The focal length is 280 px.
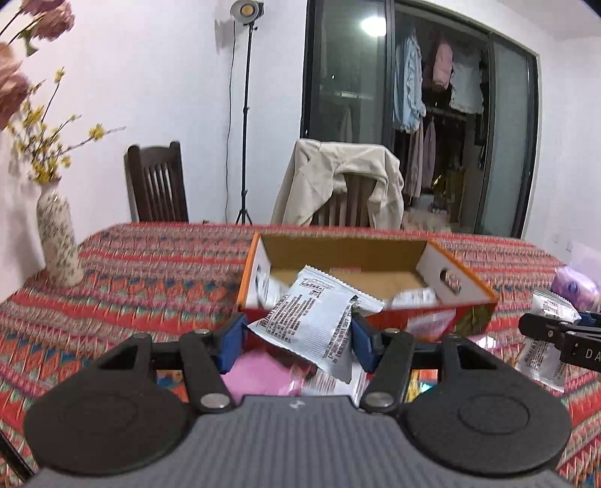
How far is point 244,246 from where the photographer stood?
23.26 inches

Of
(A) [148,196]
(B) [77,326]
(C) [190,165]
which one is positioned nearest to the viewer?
(B) [77,326]

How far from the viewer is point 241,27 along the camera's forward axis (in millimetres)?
1384

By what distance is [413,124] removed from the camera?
2289mm

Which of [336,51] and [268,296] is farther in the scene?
[336,51]

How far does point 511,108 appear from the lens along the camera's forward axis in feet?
5.75

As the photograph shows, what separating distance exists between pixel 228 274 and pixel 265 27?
5.989ft

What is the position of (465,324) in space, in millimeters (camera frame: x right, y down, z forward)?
(208, 93, 297)

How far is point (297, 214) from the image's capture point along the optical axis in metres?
1.20

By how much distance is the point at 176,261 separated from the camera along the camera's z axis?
501 mm

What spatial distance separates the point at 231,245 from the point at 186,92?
97.4 centimetres

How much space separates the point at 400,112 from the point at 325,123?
90.8cm

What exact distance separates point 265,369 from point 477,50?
3546 millimetres

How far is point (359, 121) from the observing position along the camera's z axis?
6.332ft

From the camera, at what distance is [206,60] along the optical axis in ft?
4.12

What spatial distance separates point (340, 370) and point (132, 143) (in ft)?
3.03

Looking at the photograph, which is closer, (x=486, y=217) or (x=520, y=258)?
(x=520, y=258)

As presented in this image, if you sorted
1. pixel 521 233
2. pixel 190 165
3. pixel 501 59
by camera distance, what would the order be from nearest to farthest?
pixel 190 165 < pixel 501 59 < pixel 521 233

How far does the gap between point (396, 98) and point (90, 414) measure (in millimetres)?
2829

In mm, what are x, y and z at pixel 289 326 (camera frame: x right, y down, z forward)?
(-5, 40, 144)

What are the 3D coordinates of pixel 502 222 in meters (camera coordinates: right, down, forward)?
(2.006, -0.271, 2.217)

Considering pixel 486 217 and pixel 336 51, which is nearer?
pixel 336 51

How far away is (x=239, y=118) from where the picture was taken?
64.19 inches
